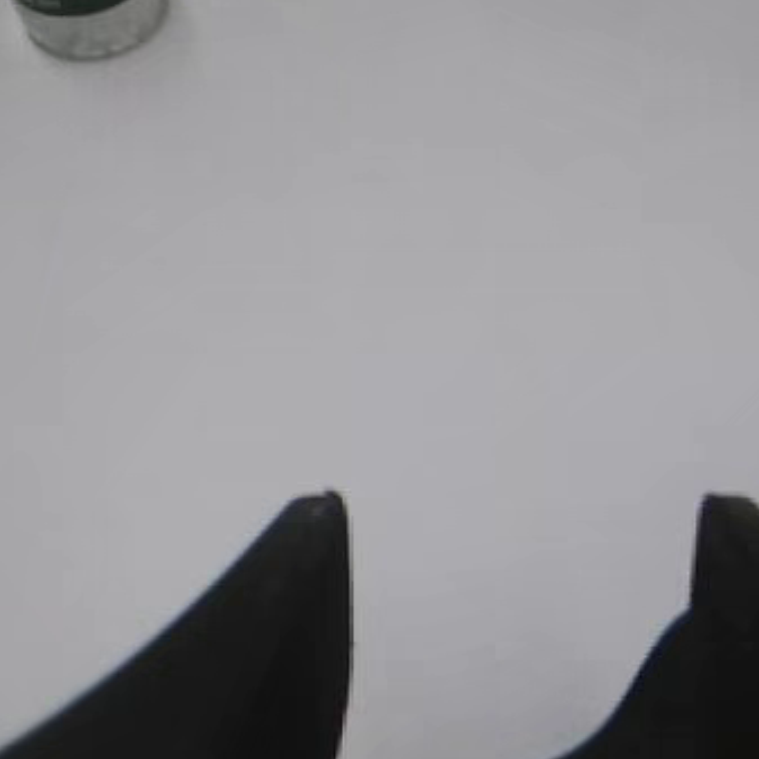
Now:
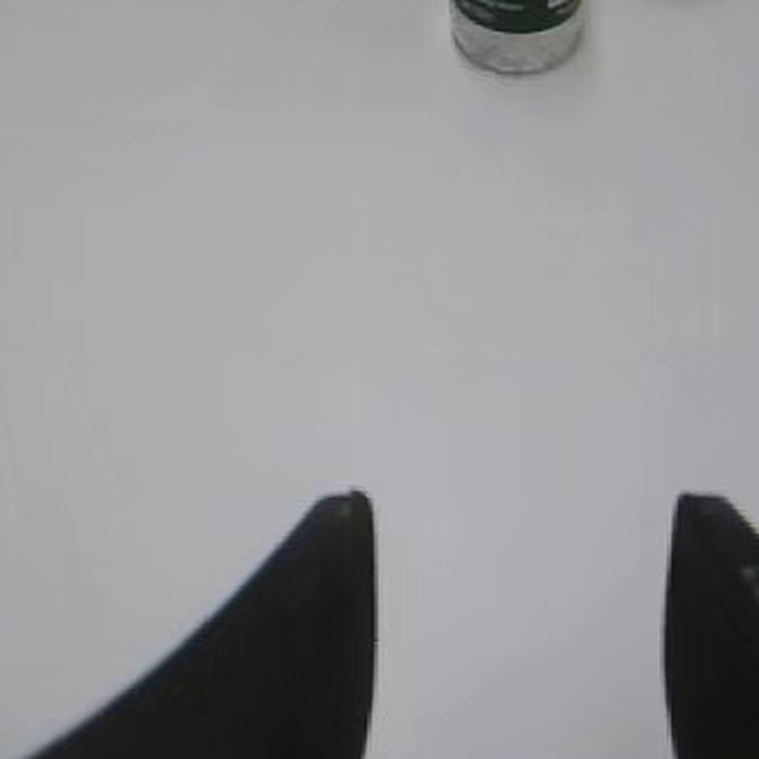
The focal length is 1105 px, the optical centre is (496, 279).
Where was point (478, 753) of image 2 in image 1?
hidden
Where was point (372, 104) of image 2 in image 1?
out of view
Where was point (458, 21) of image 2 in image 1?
[26, 16]
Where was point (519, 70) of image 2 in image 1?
[110, 52]
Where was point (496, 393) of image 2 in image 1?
[183, 383]
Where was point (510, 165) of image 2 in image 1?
[131, 151]
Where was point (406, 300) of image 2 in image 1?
[60, 321]
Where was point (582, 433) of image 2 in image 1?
[281, 394]
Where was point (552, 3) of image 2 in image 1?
out of view
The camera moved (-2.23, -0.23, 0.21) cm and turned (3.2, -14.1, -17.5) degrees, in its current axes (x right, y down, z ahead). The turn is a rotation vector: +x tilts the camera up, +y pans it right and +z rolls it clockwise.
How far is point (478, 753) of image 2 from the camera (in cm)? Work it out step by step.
In image 1: hidden, so can't triangulate
Depth ≈ 32.1 cm
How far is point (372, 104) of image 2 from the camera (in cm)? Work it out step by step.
In image 1: out of view, so can't triangulate
Depth ≈ 47.6 cm
